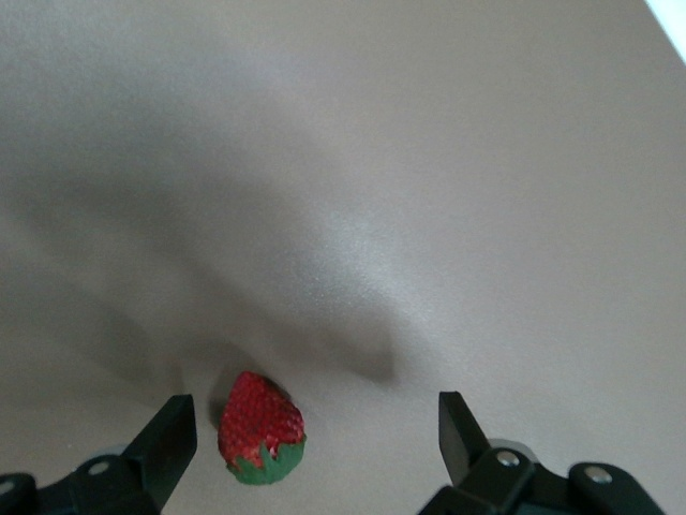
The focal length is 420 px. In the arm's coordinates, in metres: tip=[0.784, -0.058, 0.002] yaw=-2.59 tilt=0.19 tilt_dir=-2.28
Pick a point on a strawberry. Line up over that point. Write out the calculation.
Strawberry: pixel (261, 437)
Where the gripper would land: (317, 407)
Error right in the picture: about -0.023 m
Error up in the picture: about 0.001 m
Picture right, in the arm's axes = (cos(yaw), sin(yaw)) = (cos(-2.59), sin(-2.59)) = (-0.852, -0.524)
Picture up, in the arm's axes = (-sin(yaw), cos(yaw)) = (0.524, -0.852)
Move = error right * picture right + error up * picture up = -0.023 * (-0.852, -0.524) + 0.001 * (0.524, -0.852) = (0.020, 0.011) m
Target = tip + move = (0.784, -0.058) + (0.020, 0.011) = (0.804, -0.047) m
Distance to move = sqrt(0.020^2 + 0.011^2) = 0.023 m
Lined up before the move (within 0.02 m)? 0.023 >= 0.02, so no
